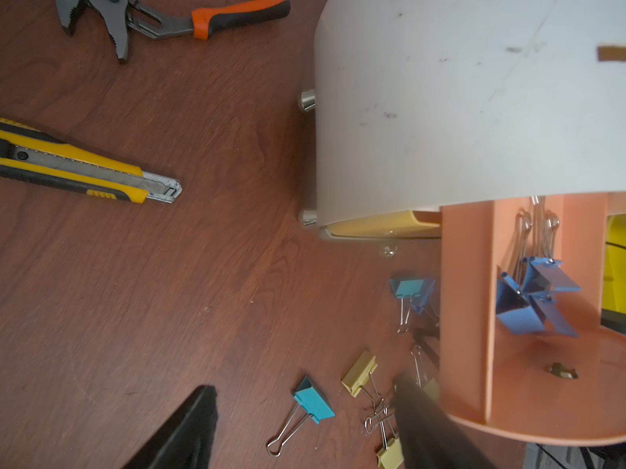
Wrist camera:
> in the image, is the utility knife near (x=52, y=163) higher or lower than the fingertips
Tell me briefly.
The utility knife near (x=52, y=163) is higher in the image.
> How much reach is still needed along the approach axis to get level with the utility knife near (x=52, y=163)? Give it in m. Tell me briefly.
Approx. 0.131 m.
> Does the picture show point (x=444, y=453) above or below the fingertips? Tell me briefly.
Point (x=444, y=453) appears below the fingertips in the picture.
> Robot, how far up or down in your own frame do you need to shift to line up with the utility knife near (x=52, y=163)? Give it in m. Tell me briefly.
Go 0.049 m up.
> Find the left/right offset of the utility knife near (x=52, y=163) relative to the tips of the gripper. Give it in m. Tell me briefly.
Should be 0.184 m to the left.
